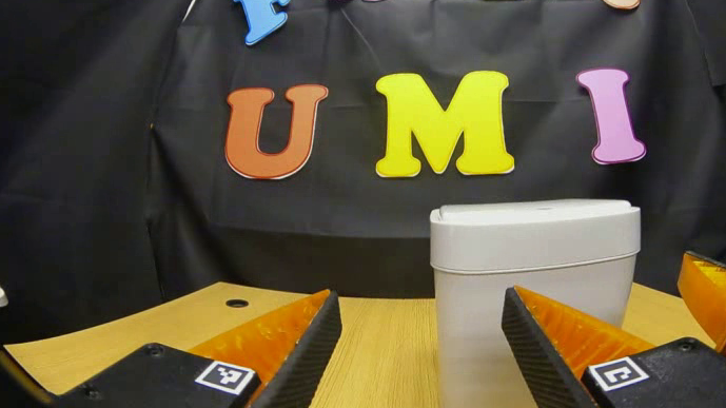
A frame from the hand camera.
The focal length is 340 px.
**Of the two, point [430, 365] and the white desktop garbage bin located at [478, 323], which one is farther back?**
Point [430, 365].

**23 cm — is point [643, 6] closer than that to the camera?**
No.

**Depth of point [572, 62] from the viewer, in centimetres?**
64.0 cm.

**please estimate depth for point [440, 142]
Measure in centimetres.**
75.5 cm.

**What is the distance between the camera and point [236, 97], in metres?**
0.860 m.

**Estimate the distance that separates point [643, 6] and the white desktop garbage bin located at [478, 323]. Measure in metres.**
1.050 m.

